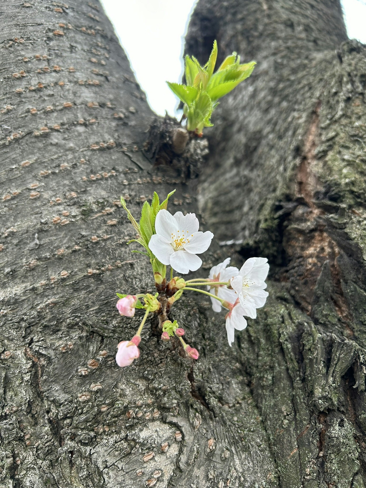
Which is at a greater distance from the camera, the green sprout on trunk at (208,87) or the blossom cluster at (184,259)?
The green sprout on trunk
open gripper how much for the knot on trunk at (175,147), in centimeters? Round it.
5 cm
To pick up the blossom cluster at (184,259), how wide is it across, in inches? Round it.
3 in
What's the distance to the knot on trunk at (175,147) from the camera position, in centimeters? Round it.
30 cm
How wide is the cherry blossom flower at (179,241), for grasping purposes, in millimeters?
36 mm
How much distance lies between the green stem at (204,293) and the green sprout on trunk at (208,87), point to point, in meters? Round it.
0.13 m
